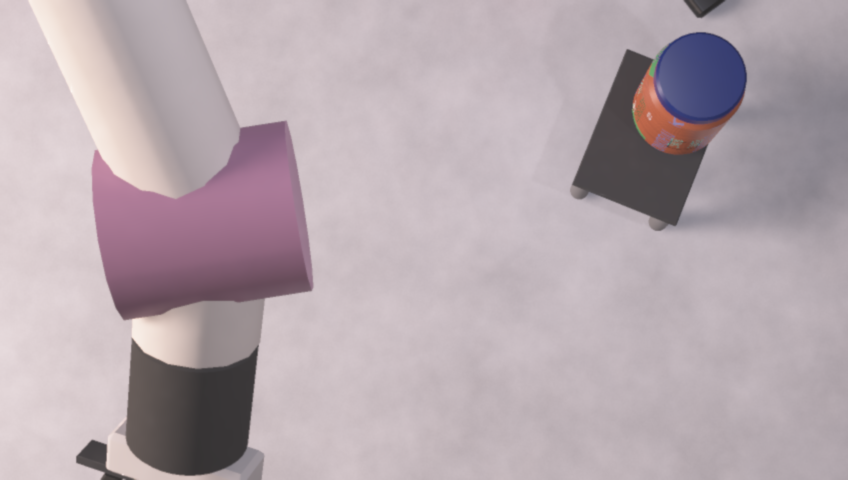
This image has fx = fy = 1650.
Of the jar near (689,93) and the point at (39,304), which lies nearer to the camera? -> jar near (689,93)
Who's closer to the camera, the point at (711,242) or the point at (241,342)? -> point at (241,342)
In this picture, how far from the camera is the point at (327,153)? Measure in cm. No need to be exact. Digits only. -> 128
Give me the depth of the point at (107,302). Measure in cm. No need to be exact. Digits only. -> 127
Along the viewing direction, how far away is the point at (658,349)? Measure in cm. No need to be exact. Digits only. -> 126
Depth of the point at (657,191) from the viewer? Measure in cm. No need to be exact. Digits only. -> 120
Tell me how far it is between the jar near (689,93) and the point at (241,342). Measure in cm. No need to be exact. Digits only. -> 38
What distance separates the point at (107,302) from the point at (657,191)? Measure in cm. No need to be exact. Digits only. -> 43
